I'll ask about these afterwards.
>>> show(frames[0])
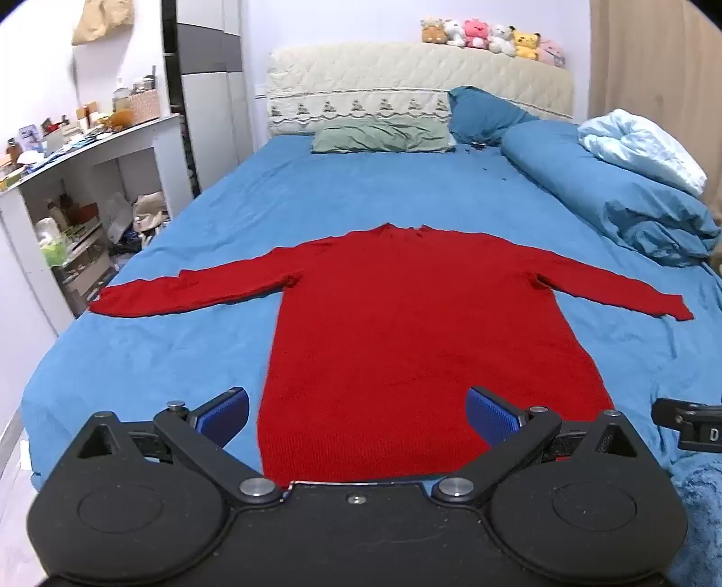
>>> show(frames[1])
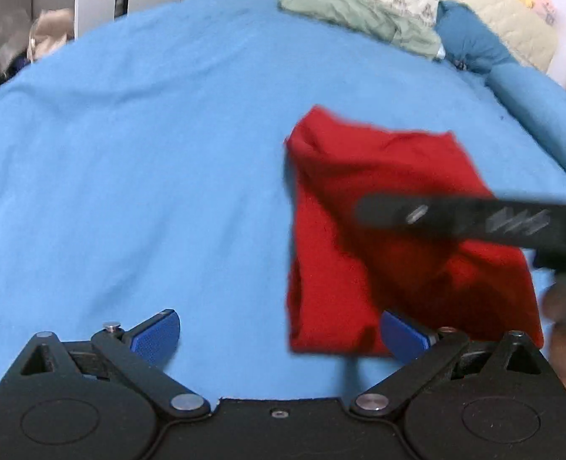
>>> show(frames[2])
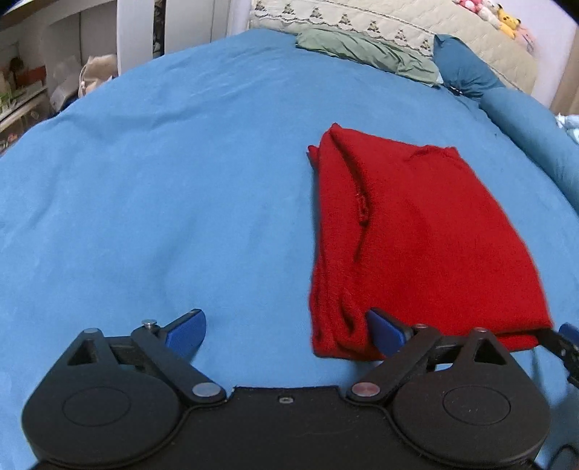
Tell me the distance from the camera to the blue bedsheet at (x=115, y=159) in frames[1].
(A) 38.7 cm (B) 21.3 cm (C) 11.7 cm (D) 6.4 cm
(B)
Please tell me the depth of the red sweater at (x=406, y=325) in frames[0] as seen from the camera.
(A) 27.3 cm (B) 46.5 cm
(B)
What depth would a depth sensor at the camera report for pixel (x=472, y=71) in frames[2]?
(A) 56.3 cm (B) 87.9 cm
(B)
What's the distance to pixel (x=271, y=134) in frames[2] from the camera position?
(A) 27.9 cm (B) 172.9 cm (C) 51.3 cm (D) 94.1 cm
(A)
